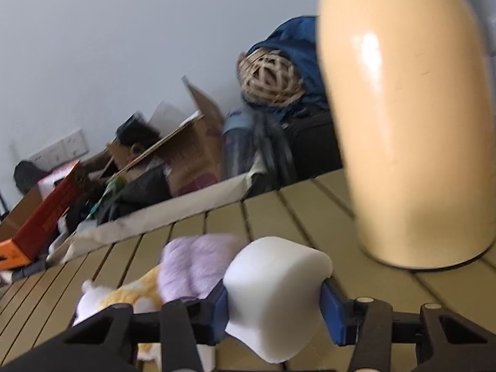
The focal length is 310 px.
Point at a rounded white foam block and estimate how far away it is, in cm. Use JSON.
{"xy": [272, 281], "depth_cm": 11.9}
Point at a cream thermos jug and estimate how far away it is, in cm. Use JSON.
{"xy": [403, 48], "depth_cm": 16.7}
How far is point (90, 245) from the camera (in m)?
0.521
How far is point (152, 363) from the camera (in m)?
0.221
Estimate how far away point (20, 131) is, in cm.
85.1
